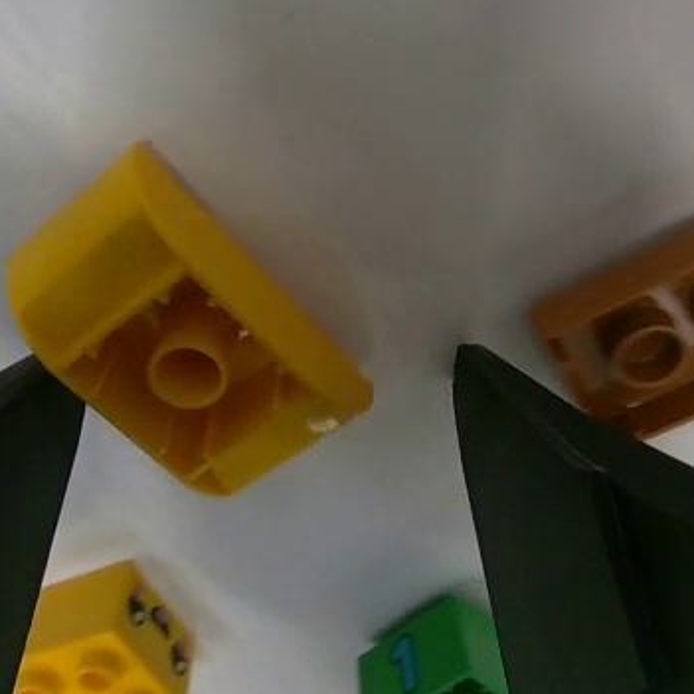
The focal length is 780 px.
After turning this image 90 degrees to the right, is the small yellow brick at <103, 653> in the bottom or top half? top
If the picture were mirrored vertically, on which side of the green brick at <447, 671> would the upturned yellow brick at <190, 329> show up, left or right? left
Ranking the objects by how close they appear to the image's bottom edge, closest first, does the green brick at <447, 671> rank above the upturned yellow brick at <190, 329>? yes
If this photo were printed on thin paper and viewed through the back against a light, would the upturned yellow brick at <190, 329> appear to the left or right of the green brick at <447, 671>? right
What sign is the small yellow brick at <103, 653>'s horizontal offset from centre if rightward counts as positive, negative or positive? negative
